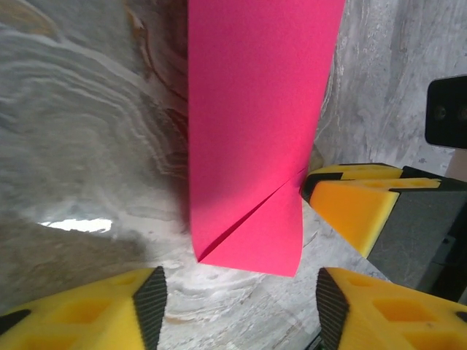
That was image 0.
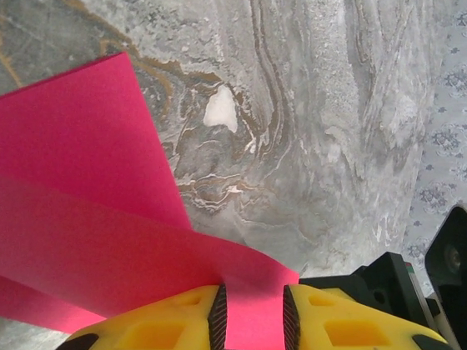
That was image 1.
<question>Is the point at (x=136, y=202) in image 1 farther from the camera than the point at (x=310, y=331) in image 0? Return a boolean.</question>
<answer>False</answer>
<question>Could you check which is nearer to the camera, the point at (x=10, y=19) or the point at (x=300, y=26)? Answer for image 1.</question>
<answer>point at (x=10, y=19)</answer>
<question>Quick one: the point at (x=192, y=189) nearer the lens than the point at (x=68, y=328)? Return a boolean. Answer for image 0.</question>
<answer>False</answer>
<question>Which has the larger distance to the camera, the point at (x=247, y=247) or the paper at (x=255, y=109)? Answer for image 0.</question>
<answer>point at (x=247, y=247)</answer>
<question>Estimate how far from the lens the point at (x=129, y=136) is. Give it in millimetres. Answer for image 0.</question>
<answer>73</answer>
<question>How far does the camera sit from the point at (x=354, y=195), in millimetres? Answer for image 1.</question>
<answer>305</answer>
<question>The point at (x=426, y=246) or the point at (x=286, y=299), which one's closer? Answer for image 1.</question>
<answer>point at (x=286, y=299)</answer>
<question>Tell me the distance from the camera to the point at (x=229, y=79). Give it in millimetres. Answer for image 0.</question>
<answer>89</answer>
